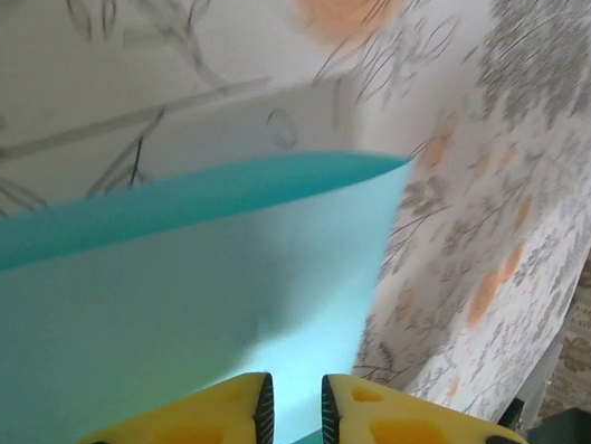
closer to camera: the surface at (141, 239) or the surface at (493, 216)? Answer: the surface at (141, 239)
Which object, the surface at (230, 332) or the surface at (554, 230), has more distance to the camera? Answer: the surface at (554, 230)
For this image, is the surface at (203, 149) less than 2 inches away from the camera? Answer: no
